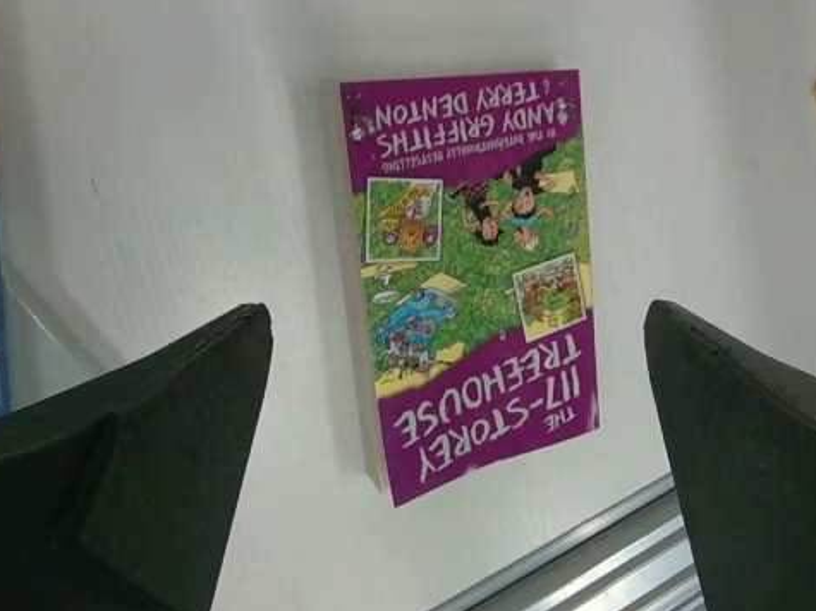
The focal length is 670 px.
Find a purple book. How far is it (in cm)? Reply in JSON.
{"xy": [468, 163], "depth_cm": 32.1}
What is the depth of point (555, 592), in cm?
40.3
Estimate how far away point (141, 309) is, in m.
0.30
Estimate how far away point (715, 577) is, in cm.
10.9
